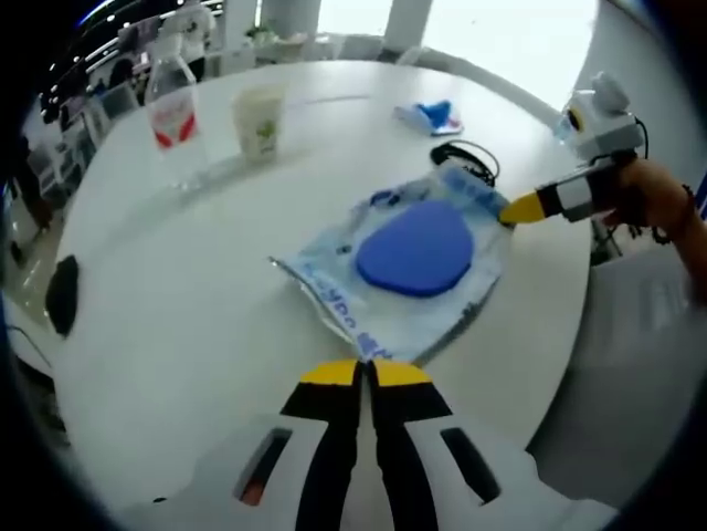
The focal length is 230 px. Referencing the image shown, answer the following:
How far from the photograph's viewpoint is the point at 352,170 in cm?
25.3

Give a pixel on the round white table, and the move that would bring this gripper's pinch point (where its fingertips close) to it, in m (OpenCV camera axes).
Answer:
[199, 320], offset (-0.114, -0.007, 0.009)

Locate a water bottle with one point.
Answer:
(173, 111)

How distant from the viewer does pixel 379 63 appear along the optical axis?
90.8 cm

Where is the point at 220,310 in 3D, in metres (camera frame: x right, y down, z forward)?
(-0.101, 0.036, 0.141)

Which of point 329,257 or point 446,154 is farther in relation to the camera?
point 446,154

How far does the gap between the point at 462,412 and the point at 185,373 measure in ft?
0.624

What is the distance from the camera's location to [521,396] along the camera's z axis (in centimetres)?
13.3

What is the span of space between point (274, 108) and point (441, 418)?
27.8 cm

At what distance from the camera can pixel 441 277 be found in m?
0.165

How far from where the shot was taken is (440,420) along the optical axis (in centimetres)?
6.0

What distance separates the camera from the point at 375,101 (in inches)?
17.00

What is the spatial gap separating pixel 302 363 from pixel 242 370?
0.040 m

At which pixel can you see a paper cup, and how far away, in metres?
(259, 122), 0.199 metres

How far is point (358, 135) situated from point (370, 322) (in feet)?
0.915

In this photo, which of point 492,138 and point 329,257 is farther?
point 492,138

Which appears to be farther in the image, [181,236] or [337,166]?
[337,166]

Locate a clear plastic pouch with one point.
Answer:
[439, 318]

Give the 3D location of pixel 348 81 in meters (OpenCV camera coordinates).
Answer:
(-0.043, -0.505, 0.527)

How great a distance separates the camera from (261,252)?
0.174 meters

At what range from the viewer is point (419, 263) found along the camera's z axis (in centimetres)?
17.0
